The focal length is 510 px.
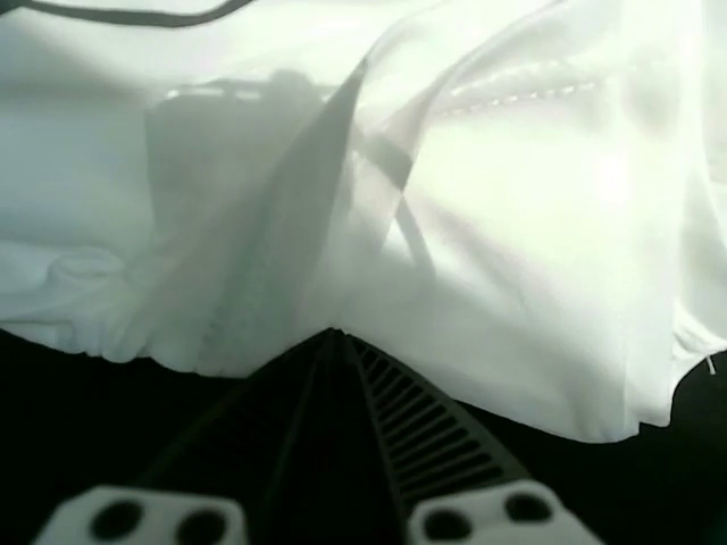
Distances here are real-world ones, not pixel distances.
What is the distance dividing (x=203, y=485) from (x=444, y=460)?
4.1 cm

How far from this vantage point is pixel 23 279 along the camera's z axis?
13.0 cm

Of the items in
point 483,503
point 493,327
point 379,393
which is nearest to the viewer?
point 483,503

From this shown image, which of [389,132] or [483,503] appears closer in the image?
[483,503]

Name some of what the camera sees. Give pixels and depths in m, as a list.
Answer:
- shirt (490, 227): 0.135 m

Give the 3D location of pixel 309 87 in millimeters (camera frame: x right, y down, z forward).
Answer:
(-12, -43, 125)

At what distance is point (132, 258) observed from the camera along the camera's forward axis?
0.134m

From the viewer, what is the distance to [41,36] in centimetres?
12.0

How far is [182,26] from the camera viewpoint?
0.120 meters

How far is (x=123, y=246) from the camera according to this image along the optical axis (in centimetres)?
13.4

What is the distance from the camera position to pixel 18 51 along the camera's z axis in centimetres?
12.1

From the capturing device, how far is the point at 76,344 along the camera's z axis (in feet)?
0.451

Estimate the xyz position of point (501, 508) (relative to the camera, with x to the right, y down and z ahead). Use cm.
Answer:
(2.1, 3.6, 7.8)

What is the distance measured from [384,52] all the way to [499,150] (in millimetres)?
37

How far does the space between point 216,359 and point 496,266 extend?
0.081 meters

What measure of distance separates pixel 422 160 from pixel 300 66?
0.121ft

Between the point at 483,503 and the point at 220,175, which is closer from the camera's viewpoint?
the point at 483,503

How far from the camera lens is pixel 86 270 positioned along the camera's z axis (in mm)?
133
